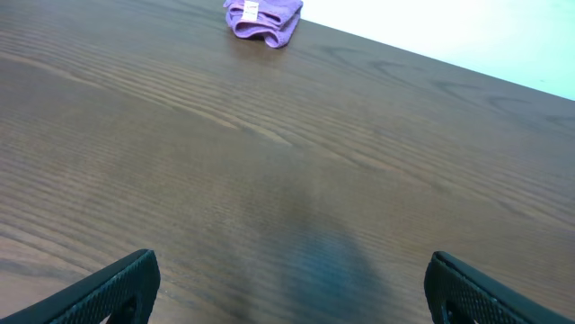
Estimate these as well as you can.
Left of the end effector or right of it, where's the cloth at pixel (274, 25)?
left

By how much, and which way, is the white tag off to the side of the gripper? Give it in cm. Number only. Positive means right.
-5.9

As viewed from the wrist camera, by how much is the cloth at pixel (274, 25) above or below the gripper's line? Give it in cm. Number only. Count up as positive.
+6.4

In its own camera frame, must the tool tip rise or drop to point straight at the white tag?
up

